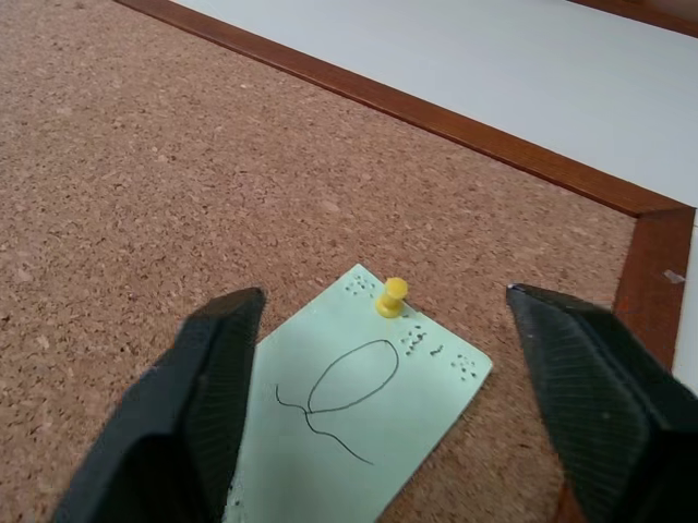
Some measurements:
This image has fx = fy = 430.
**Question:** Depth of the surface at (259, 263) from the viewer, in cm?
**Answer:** 13.5 cm, roughly.

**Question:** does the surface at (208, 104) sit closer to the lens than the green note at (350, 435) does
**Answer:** no

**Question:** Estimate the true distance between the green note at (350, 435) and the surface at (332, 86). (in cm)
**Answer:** It comes to 15.5 cm.

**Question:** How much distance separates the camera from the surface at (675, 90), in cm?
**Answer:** 23.8 cm from the camera.

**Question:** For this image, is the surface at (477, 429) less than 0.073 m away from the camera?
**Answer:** no

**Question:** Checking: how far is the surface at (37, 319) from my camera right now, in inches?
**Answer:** That's 4.6 in.

